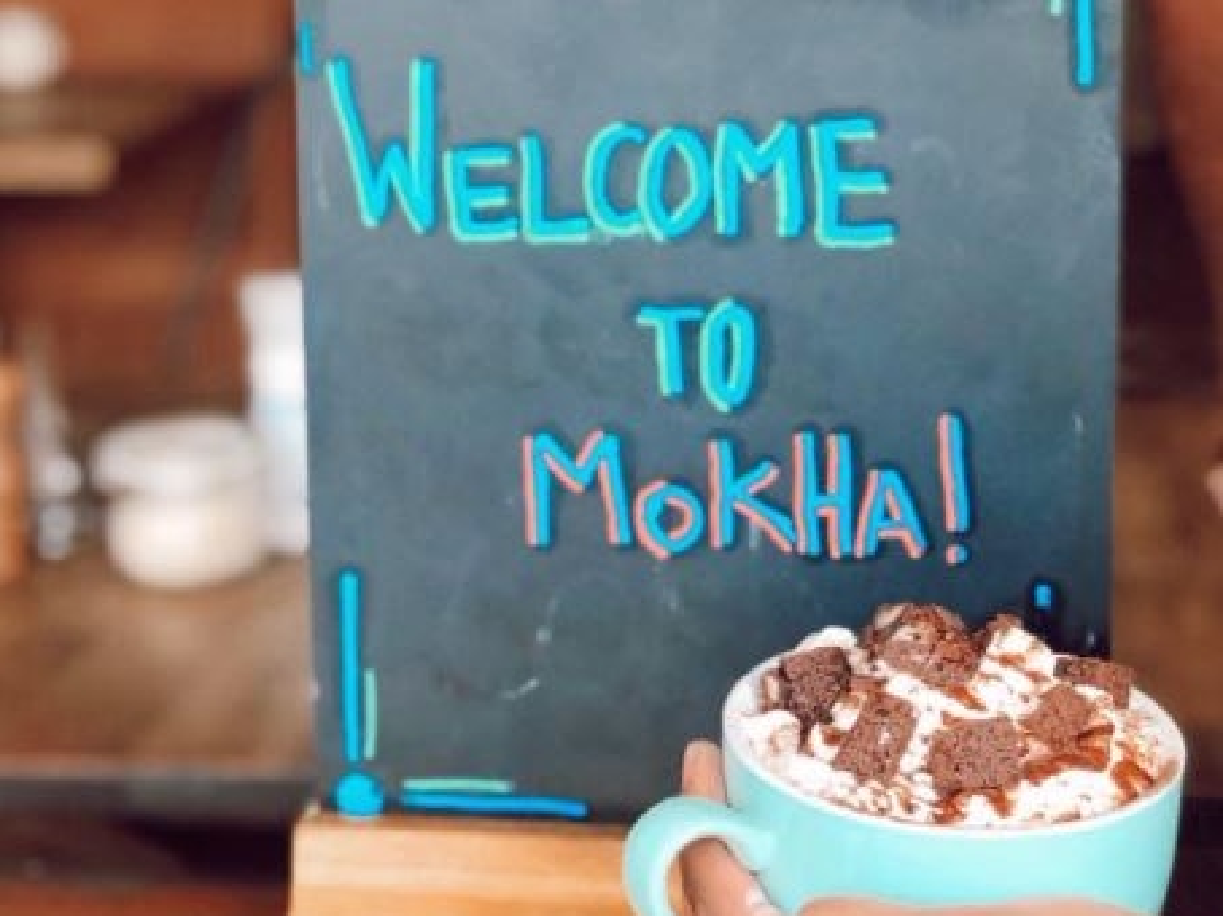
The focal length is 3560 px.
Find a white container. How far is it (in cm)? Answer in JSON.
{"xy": [278, 402], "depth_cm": 183.1}
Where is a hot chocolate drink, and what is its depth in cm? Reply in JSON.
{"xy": [952, 723], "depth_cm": 97.8}
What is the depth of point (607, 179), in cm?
111.7
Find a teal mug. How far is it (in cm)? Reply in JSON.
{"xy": [893, 847], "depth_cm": 95.6}
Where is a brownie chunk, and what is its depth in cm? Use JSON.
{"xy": [928, 645], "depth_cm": 100.3}
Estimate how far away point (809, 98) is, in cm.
110.3
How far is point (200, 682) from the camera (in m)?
1.586
